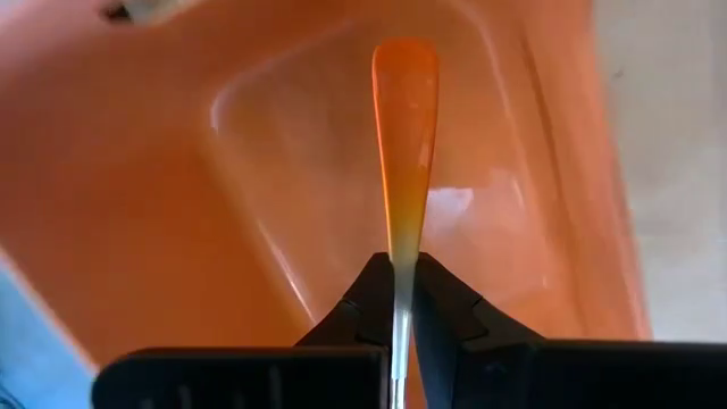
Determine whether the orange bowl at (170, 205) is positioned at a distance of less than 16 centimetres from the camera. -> Yes
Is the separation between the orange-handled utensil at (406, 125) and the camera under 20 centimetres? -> Yes
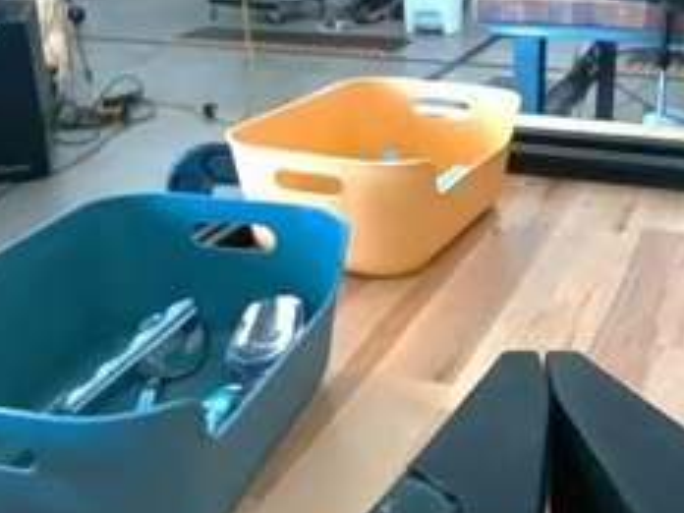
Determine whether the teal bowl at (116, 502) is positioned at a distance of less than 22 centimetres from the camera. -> No
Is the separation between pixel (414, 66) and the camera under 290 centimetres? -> No
